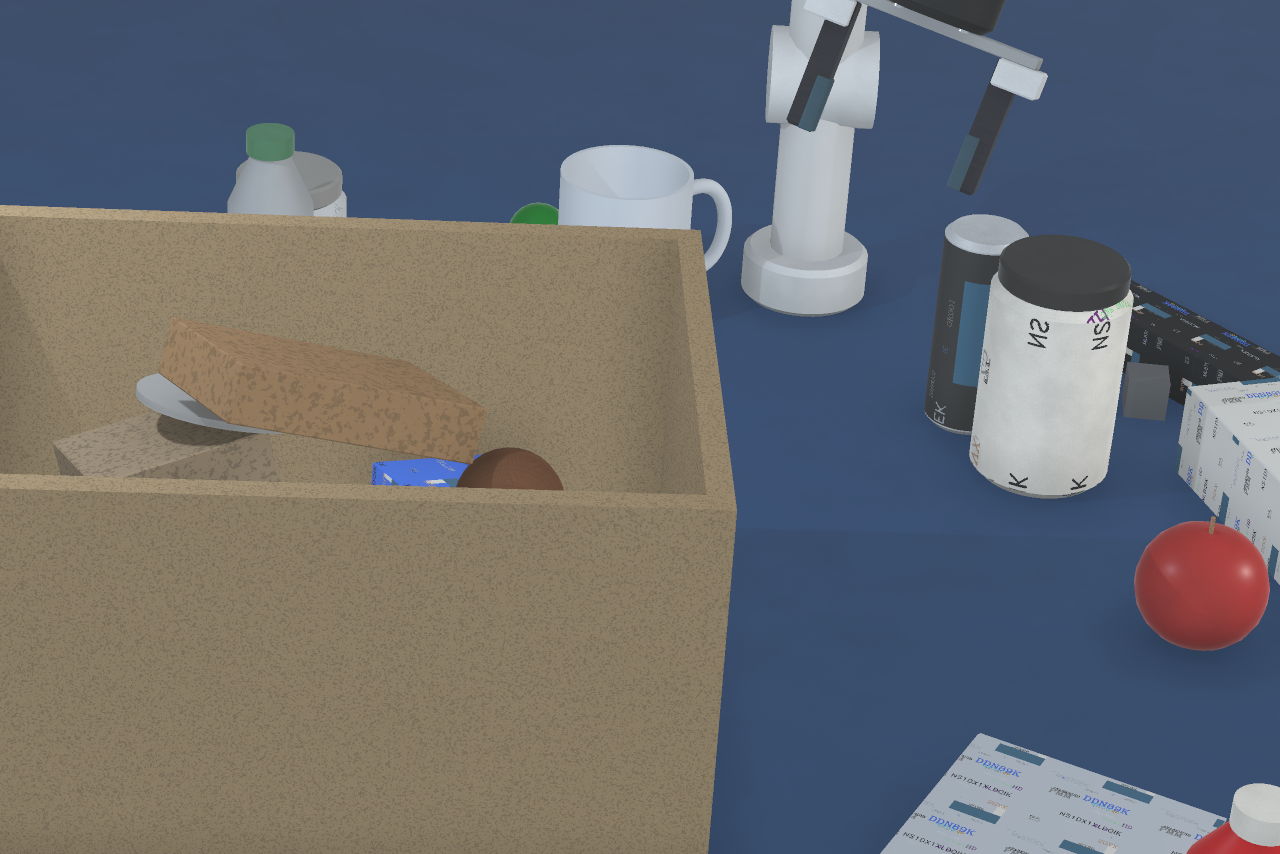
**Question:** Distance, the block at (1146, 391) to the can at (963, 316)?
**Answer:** Approx. 15 centimeters

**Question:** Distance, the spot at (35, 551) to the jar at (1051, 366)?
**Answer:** Approx. 68 centimeters

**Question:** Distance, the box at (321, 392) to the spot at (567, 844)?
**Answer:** Approx. 25 centimeters

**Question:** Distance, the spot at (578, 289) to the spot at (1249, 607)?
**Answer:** Approx. 41 centimeters

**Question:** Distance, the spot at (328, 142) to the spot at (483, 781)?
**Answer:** Approx. 91 centimeters

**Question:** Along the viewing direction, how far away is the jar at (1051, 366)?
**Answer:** Approx. 178 centimeters

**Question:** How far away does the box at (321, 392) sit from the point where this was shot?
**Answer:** Approx. 145 centimeters

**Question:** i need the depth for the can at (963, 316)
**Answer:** Approx. 186 centimeters

